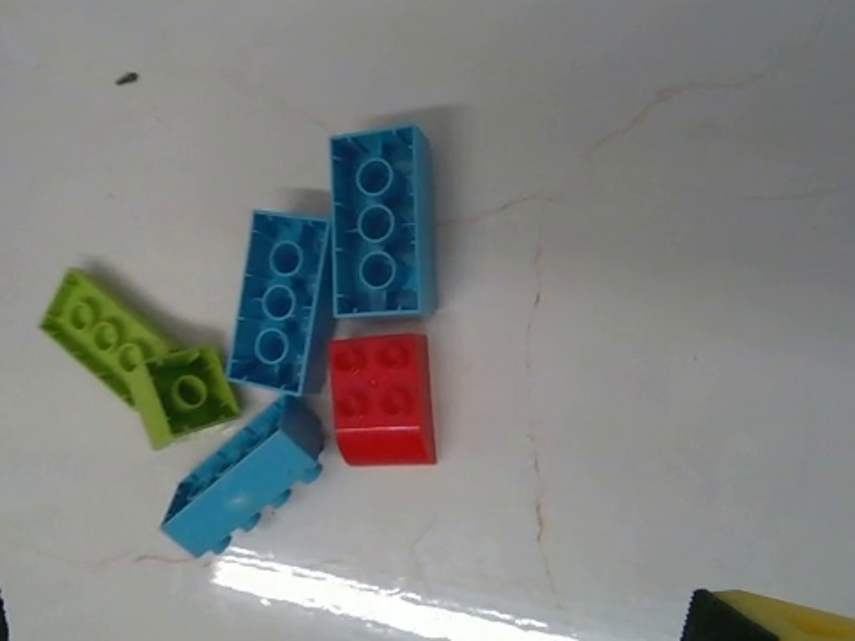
Query: Poking the small lime green lego at (112, 340) so it drifts toward the blue brick at (285, 319): left or right side, as the camera sees it?
Result: left
Query: If paper is unrolled rightward across the image from beyond both, which of the blue brick at (285, 319) or the small lime green lego at (112, 340) vanishes under it second?
Result: the blue brick
Query: Ranking the objects by how close they appear to the image's bottom edge, closest first, does the blue brick at (285, 319) rank above the blue lego at (379, 167)?
Result: yes
